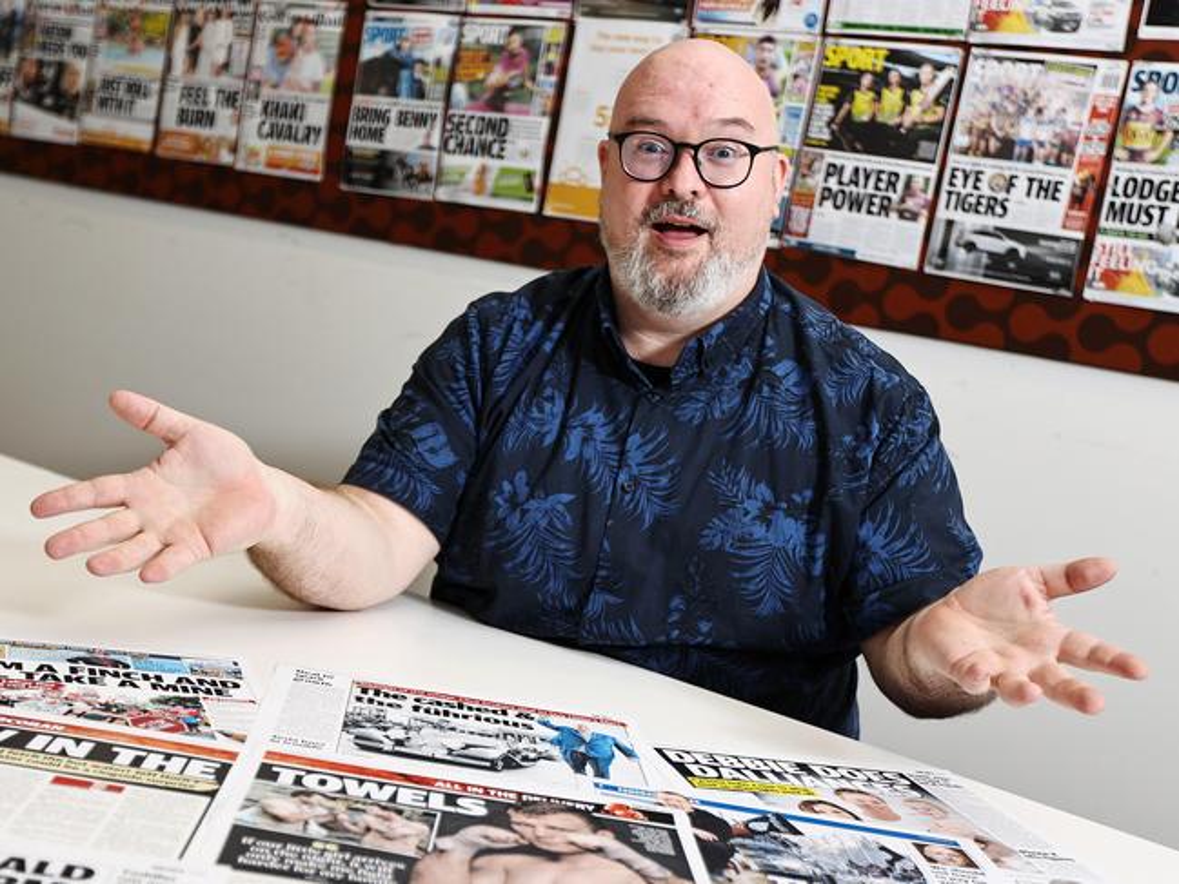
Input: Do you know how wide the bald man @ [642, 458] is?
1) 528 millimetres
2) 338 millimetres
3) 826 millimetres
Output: 1
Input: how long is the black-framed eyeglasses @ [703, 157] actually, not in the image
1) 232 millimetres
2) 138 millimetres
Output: 2
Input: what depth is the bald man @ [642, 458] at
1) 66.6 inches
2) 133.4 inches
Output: 1
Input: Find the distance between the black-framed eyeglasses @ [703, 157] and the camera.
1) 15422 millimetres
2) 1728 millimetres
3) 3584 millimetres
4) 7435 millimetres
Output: 2
